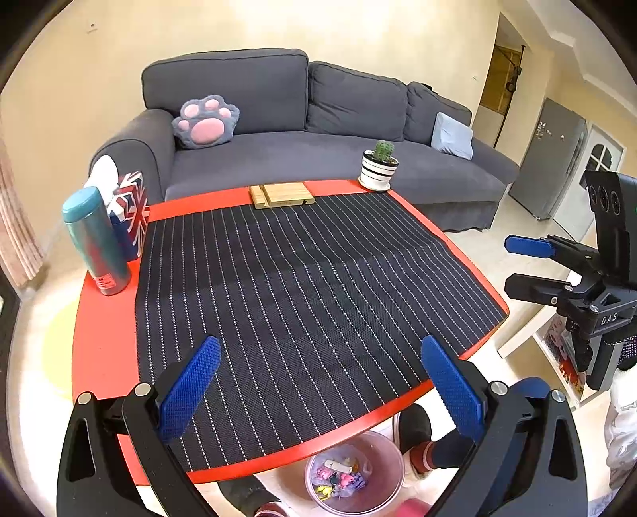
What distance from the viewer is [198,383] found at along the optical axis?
83 millimetres

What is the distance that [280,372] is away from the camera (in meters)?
0.257

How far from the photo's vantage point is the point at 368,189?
0.620 m

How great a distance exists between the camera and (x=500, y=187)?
4.358 feet

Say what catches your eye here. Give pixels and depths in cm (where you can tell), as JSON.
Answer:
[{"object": "clear pink bin", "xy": [354, 473]}, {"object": "teal bottle", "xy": [96, 243]}, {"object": "grey sofa", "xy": [319, 159], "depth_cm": 82.5}, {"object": "striped mat", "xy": [303, 302], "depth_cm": 33.1}, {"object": "wooden stand", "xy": [283, 195], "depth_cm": 50.0}, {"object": "potted cactus", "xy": [380, 165], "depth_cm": 55.4}]

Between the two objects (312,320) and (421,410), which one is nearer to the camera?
(312,320)

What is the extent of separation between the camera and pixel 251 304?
1.035 feet

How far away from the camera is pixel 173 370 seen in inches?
3.01

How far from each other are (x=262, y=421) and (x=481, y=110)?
4156mm

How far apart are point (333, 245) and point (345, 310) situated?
0.463 feet

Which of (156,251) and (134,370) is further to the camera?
(156,251)

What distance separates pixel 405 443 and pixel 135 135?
1149mm

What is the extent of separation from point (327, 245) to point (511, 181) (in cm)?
184.4

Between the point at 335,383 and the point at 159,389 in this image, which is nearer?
the point at 159,389

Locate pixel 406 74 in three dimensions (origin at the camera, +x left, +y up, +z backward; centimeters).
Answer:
(-64.7, 147.4, -132.4)

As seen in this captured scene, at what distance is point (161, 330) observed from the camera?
26.1 centimetres

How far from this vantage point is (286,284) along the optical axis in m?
0.348

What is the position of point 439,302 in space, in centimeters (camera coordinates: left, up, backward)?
(-19.6, -5.5, -37.1)
